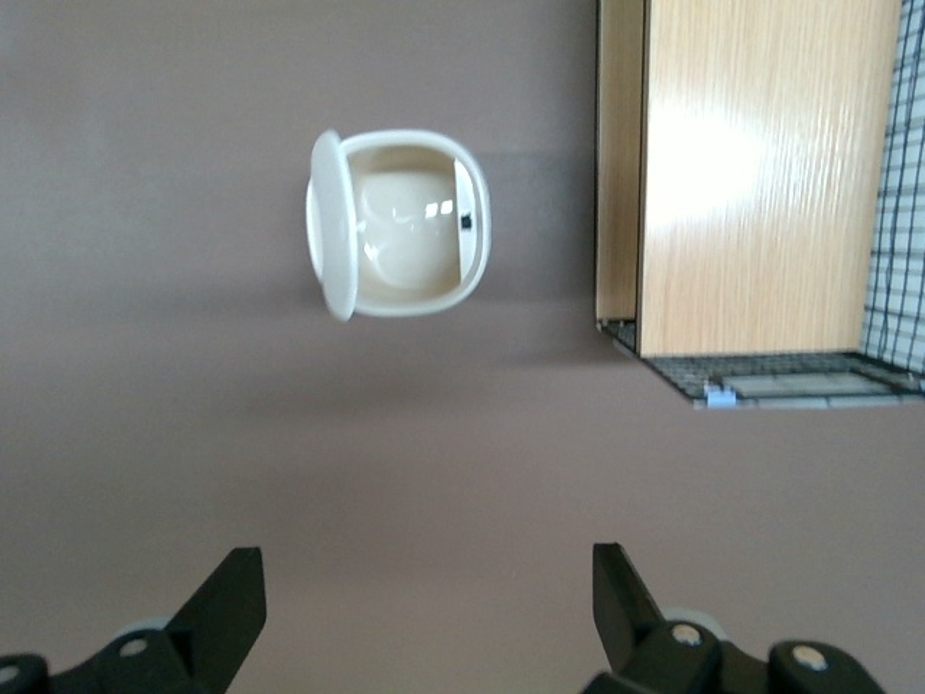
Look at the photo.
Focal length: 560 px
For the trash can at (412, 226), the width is 13.2 centimeters.
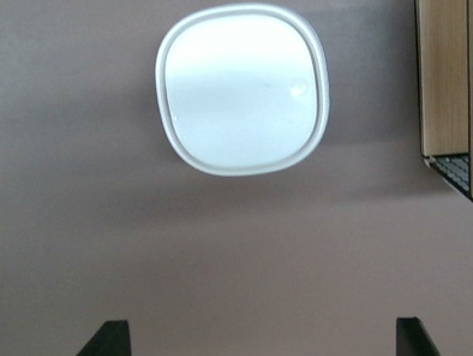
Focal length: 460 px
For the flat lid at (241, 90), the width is 13.1 centimeters.
